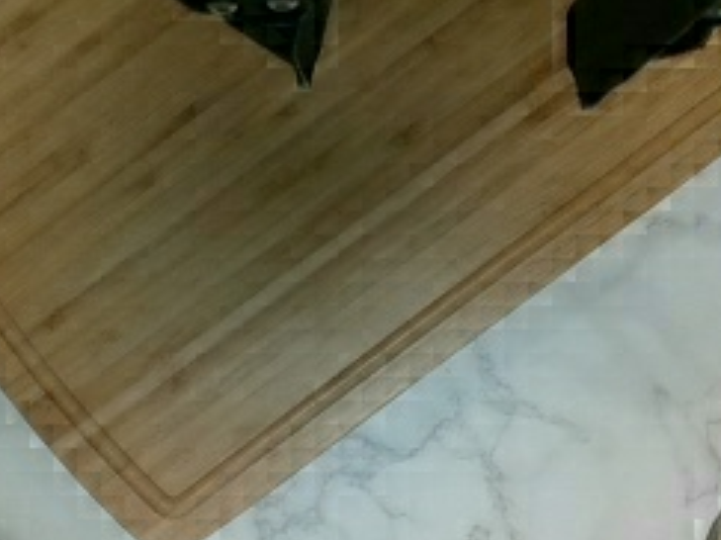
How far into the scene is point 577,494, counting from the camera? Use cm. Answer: 44.0
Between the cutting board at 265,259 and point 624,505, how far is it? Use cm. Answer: 20.1
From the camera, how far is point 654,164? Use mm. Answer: 445
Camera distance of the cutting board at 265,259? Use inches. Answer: 17.2
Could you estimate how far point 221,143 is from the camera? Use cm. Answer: 44.1
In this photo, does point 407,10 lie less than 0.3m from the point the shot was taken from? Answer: no
